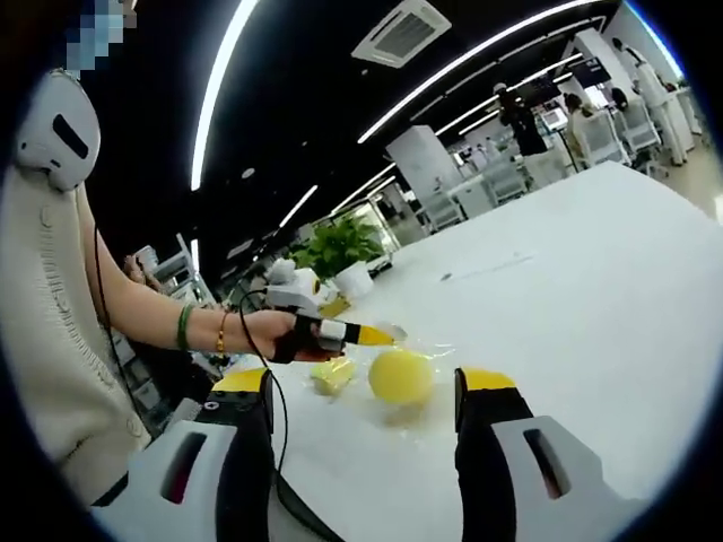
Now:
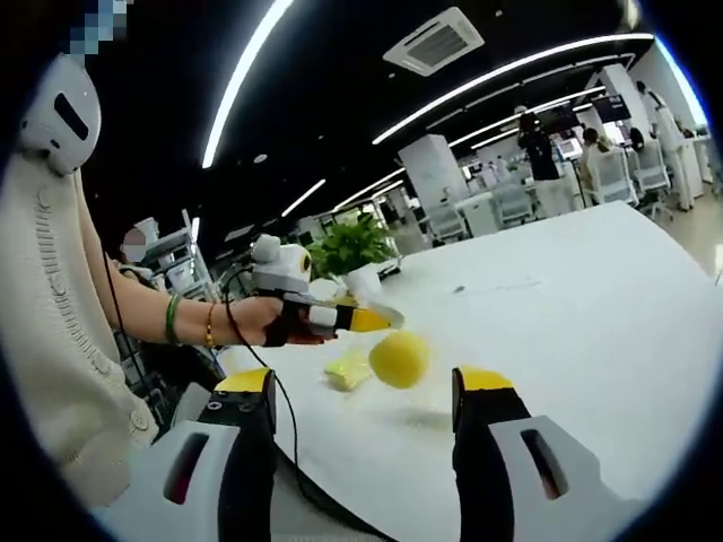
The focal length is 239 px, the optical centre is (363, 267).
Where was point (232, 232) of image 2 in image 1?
[233, 249]
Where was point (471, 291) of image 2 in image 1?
[461, 276]
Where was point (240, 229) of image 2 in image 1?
[240, 245]
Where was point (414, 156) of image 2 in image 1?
[401, 150]
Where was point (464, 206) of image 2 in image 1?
[457, 192]
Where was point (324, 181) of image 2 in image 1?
[316, 187]
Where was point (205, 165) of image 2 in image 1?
[193, 187]
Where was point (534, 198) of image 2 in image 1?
[526, 174]
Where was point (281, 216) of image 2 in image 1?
[279, 227]
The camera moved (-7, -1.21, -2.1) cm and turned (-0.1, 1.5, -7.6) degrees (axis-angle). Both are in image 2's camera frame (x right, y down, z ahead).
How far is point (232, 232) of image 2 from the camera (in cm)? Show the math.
Same point in image 1: (233, 249)
Lens distortion: too large to triangulate
Depth by eye ~ 510.5 cm
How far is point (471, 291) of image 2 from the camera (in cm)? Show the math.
Same point in image 1: (461, 276)
Lens distortion: too large to triangulate
Depth by eye ~ 60.7 cm
